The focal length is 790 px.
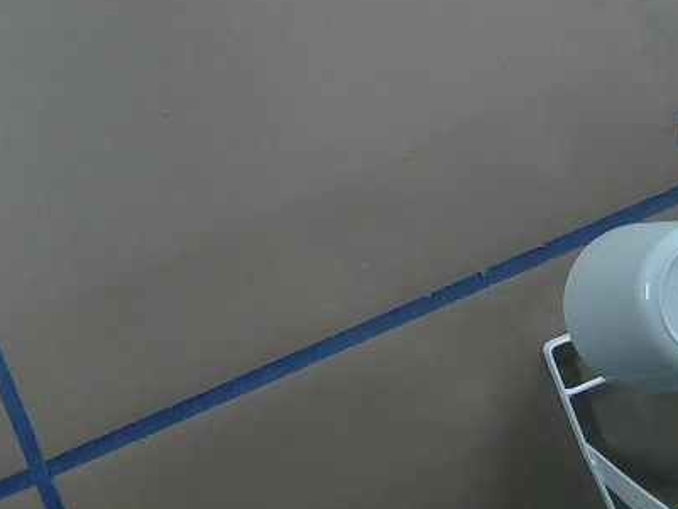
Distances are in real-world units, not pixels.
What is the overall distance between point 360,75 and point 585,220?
0.489 ft

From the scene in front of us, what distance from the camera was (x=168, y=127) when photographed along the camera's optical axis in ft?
1.460

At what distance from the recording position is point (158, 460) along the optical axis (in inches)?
17.34

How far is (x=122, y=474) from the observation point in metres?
0.441

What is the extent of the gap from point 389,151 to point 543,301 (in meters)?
0.119

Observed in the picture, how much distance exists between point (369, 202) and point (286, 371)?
0.104 m

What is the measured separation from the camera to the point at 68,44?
45.0 cm

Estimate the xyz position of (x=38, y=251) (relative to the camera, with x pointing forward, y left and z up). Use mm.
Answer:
(448, 168, 2)

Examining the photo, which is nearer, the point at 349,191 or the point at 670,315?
the point at 670,315

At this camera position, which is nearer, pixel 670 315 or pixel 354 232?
pixel 670 315

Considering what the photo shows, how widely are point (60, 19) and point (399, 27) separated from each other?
193 mm

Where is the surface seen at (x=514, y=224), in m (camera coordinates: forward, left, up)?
(0.431, -0.097, 0.017)

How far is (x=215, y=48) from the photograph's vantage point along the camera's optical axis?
44.4 centimetres

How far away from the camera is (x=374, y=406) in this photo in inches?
17.06

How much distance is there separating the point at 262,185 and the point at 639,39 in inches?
8.88

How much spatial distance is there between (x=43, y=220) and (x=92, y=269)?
39 mm

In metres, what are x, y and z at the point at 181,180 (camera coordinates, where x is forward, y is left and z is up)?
(0.444, 0.088, 0.042)

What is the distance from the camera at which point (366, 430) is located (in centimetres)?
43.3

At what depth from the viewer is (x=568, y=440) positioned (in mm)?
425

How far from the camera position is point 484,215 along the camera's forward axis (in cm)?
43.2
